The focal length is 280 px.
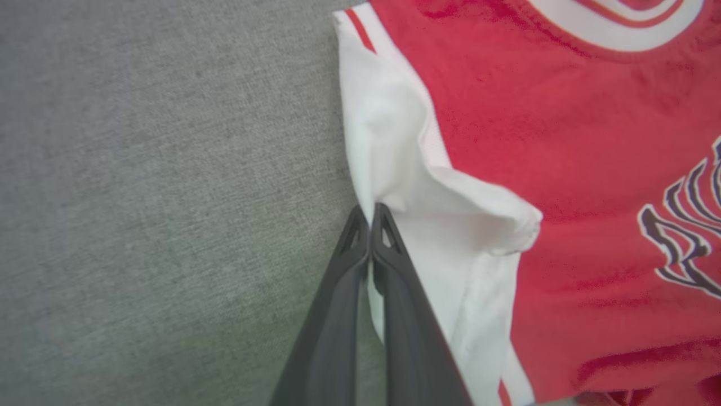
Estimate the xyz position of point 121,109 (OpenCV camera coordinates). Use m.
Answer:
(-0.086, -0.031, 0.097)

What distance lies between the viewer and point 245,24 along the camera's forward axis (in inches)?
4.15

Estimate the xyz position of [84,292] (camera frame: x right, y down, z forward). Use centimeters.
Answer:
(-9.5, 3.4, 9.0)

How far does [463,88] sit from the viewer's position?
0.115m

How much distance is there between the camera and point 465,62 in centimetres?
11.6

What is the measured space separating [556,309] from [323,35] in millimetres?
149

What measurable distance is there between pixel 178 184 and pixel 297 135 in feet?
0.152

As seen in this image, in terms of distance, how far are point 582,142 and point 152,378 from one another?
195 millimetres

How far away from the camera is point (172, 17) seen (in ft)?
0.335

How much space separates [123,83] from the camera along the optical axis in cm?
9.7

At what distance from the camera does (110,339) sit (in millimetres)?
91

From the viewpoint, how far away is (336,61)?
0.109m

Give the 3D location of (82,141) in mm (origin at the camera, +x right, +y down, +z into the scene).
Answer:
(-99, -19, 94)

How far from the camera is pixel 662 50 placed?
0.415ft

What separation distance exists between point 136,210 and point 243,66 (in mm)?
65

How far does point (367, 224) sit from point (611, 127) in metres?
0.124

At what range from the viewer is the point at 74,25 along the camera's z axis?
0.318ft
